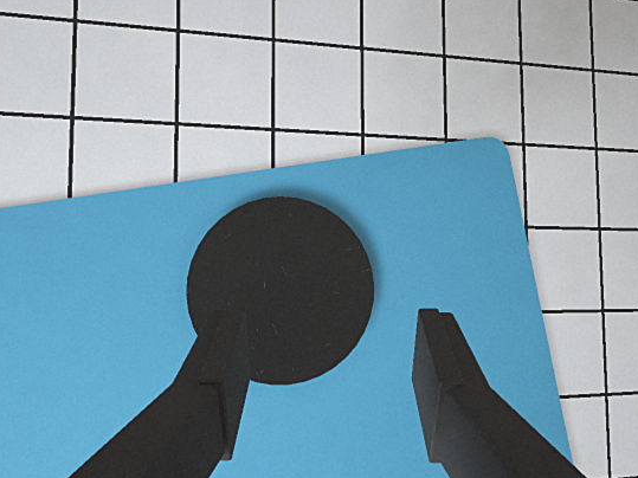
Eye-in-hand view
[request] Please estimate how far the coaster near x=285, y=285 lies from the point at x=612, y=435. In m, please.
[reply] 0.191 m
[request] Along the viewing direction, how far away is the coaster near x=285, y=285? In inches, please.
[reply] 9.0 in
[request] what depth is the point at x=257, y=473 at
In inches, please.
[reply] 8.8 in
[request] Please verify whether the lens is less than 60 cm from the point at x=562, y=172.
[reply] yes
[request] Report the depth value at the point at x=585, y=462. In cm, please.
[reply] 25.4 cm
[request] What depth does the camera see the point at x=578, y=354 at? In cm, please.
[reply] 25.9 cm
